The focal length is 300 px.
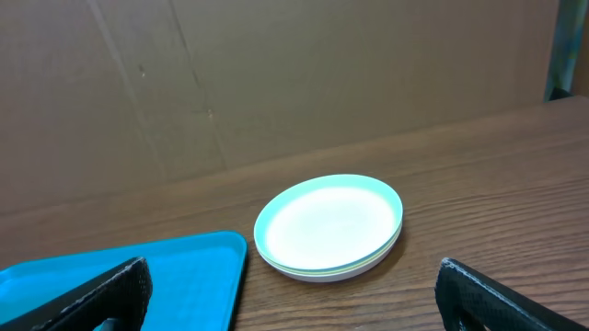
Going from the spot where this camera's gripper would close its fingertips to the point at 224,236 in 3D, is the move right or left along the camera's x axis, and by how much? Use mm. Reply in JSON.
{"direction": "left", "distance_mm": 92}

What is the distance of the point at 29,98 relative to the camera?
59.7cm

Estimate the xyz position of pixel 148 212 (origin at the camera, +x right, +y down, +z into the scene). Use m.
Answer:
(-0.265, 0.090, 0.550)

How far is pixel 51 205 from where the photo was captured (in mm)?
697

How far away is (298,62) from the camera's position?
1.861 ft

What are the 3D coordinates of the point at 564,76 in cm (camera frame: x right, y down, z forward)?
(53.4, -17.2, 58.0)

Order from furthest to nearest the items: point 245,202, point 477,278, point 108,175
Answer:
point 108,175, point 245,202, point 477,278

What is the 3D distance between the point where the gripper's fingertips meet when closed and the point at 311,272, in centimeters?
22.5

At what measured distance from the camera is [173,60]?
567 millimetres

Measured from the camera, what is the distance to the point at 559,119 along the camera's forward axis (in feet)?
1.675

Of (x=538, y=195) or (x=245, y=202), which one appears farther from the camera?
(x=245, y=202)

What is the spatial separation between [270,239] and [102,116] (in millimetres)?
472

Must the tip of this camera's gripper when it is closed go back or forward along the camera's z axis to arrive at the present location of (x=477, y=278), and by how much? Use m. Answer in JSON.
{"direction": "back", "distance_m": 0.019}

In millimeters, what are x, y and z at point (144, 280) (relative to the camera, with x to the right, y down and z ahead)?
(-46, 36, 92)

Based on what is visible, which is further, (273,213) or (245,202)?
(245,202)

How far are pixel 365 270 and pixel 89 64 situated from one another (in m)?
0.615

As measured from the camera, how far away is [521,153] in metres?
0.446

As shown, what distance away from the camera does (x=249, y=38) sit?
55.0 cm

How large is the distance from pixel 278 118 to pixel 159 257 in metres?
0.338

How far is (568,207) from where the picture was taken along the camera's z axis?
1.085 ft

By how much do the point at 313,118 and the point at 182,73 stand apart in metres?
0.271

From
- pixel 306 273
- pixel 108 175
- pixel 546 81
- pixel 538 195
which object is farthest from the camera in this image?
pixel 108 175

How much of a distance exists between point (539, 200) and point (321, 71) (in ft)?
1.292

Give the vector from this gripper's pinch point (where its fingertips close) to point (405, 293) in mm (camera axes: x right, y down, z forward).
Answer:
(108, 89, 188)

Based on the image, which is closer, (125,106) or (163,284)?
(163,284)

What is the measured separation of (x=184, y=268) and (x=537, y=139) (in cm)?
56.4

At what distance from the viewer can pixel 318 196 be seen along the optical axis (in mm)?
445
